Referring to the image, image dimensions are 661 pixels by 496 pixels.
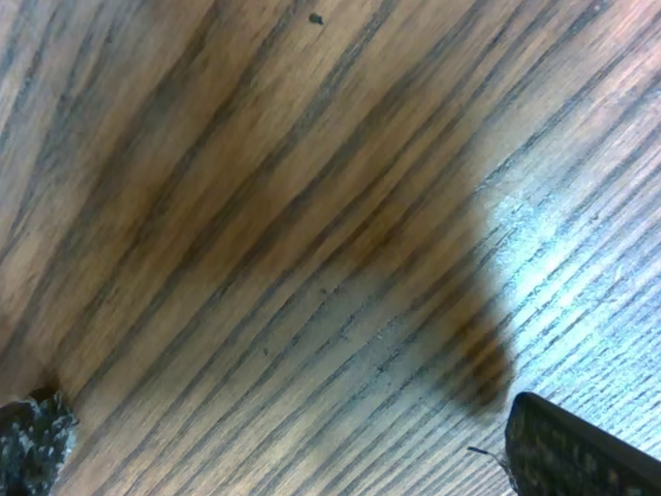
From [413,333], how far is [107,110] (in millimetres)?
67

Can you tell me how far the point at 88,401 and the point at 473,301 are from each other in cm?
8.0

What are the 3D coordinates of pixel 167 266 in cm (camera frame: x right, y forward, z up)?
(-2.9, 7.8, -0.3)

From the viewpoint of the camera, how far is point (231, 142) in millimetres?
69

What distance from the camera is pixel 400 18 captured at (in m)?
0.064

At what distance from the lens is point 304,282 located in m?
0.082

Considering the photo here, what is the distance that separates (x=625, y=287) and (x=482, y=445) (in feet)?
0.151

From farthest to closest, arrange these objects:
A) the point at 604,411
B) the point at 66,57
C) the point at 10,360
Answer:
the point at 604,411 → the point at 10,360 → the point at 66,57

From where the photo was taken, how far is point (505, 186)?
78 millimetres

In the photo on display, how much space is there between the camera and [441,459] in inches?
4.21

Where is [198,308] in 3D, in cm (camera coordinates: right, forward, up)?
(-2.5, 8.2, -1.1)

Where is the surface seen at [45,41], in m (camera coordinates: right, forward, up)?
(-0.040, 0.060, 0.029)

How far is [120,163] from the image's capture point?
0.069 metres

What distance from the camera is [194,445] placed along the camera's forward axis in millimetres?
98

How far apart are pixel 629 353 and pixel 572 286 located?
0.023 metres

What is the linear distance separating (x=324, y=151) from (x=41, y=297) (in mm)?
58

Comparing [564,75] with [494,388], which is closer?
[564,75]

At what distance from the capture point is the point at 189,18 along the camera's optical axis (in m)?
0.061

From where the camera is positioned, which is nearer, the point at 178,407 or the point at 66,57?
the point at 66,57

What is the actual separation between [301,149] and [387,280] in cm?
2.9

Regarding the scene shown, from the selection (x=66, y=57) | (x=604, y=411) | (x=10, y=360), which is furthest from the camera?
(x=604, y=411)

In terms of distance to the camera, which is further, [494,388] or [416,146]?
[494,388]

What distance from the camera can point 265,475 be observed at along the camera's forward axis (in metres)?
0.104
